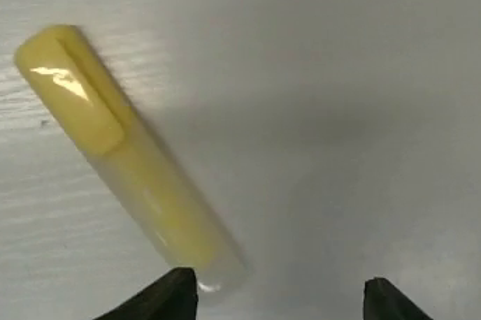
Operator: Longest side of the pale yellow marker at x=58, y=63 — how long?
Robot: roughly 11.6 cm
Operator: Find the true width of the pale yellow marker at x=58, y=63.
Robot: roughly 2.3 cm
Operator: Please report the distance between the lens and the pale yellow marker at x=58, y=63.
Robot: roughly 18.1 cm
